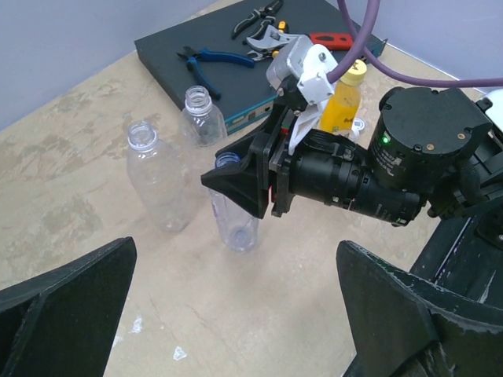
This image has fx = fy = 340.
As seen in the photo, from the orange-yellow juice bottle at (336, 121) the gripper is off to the left.
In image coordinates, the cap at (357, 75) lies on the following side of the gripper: right.
